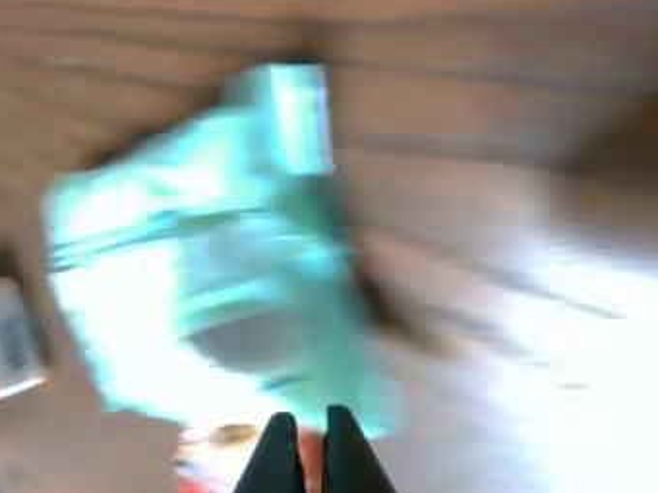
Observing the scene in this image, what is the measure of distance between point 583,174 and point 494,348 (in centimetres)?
4.1

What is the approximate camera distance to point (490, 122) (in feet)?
0.377

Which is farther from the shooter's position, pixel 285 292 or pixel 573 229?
pixel 285 292

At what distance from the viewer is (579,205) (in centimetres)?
10.9

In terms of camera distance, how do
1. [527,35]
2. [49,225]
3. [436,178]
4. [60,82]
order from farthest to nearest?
[49,225] → [60,82] → [436,178] → [527,35]

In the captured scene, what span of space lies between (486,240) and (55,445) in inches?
11.68

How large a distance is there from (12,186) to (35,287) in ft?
0.158

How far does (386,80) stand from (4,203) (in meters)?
0.219

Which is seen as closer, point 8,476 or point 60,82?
point 60,82

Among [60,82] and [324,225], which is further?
[60,82]

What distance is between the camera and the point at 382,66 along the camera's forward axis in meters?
0.126

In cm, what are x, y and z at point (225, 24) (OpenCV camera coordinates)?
(-2.5, -5.4, 15.0)

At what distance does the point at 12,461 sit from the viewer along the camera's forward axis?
40.5 cm

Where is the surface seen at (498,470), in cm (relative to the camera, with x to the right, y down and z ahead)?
(3.7, 4.9, 13.9)

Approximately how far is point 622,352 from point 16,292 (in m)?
0.267

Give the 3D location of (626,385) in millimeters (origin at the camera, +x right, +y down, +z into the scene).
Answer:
(52, 25, 114)

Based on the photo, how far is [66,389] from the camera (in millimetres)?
296

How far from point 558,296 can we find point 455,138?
35mm

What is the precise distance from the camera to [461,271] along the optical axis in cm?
12.9

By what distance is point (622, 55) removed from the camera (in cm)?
9.8

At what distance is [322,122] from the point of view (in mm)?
139

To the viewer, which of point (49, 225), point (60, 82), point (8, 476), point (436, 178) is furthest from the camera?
point (8, 476)

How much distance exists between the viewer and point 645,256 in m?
0.105
